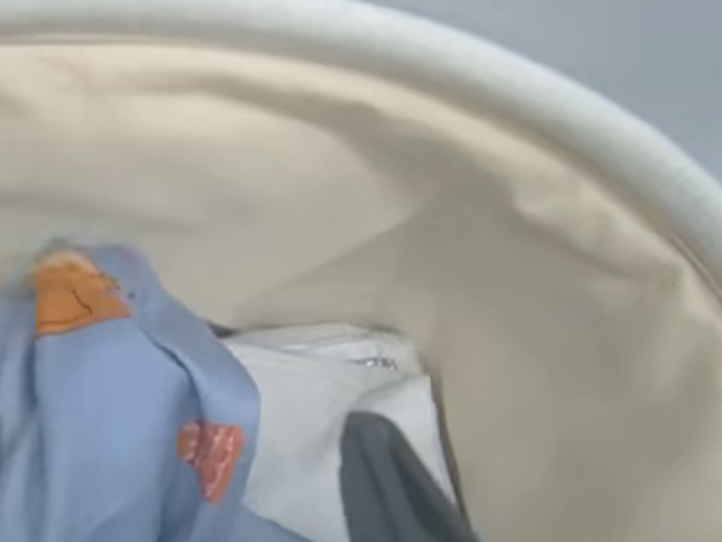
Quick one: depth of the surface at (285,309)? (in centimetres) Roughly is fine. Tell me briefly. Around 28 cm.
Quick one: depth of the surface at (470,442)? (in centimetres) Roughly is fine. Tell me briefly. Around 27 cm.
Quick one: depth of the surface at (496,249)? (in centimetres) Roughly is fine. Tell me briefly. Around 22 cm.
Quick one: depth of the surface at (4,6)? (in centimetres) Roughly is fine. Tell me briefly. Around 16 cm.
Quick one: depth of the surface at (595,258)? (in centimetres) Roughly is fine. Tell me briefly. Around 20 cm.
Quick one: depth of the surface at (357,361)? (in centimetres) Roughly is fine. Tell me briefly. Around 29 cm.
